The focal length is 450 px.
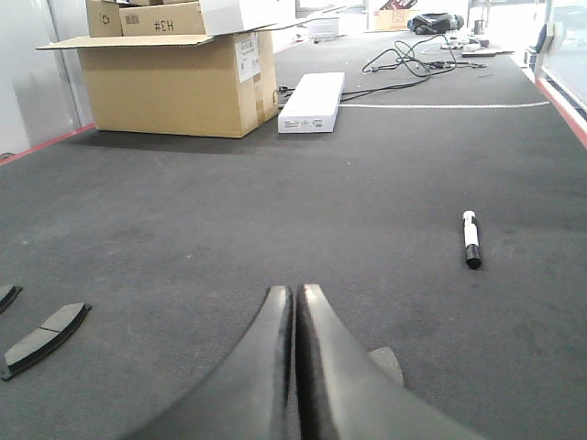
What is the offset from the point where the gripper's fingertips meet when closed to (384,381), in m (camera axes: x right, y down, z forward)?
(0.015, -0.001, -0.045)

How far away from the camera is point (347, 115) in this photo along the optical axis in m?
1.247

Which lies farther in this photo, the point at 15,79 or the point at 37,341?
the point at 15,79

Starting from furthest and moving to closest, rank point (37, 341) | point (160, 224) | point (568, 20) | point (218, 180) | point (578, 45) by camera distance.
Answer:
point (568, 20) > point (578, 45) > point (218, 180) > point (160, 224) > point (37, 341)

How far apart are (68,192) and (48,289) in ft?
1.140

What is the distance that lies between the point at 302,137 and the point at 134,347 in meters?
0.726

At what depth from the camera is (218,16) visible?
955 millimetres

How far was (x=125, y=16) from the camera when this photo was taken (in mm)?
1129

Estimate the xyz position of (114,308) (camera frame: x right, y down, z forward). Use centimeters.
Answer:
(-21.1, 12.2, 53.8)

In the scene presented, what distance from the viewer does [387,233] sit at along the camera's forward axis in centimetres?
65.5

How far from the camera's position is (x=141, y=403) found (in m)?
0.411

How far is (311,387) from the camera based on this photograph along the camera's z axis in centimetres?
8.4

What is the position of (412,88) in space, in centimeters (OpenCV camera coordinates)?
(39.9, -39.1, 152.3)

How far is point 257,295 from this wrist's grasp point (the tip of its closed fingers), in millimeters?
431

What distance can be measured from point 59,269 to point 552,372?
597 mm

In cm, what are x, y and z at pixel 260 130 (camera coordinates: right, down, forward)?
(-8.3, -19.3, 117.3)

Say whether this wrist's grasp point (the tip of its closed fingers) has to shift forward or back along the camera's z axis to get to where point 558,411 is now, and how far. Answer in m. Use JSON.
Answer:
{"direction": "forward", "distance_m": 0.254}

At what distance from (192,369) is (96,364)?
0.330 ft

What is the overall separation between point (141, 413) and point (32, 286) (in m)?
0.291

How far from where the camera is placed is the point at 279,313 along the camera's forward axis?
0.100 metres

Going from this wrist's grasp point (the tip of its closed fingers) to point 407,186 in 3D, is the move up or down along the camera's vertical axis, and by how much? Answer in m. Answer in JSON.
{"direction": "up", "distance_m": 0.063}

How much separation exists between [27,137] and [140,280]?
0.828m

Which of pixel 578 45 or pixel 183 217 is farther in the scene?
pixel 578 45

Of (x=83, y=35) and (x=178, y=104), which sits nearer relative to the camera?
(x=178, y=104)

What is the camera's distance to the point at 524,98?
50.30 inches

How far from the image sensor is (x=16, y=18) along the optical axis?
3.739 feet

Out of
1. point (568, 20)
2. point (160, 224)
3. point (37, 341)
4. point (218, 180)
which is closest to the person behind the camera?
point (37, 341)
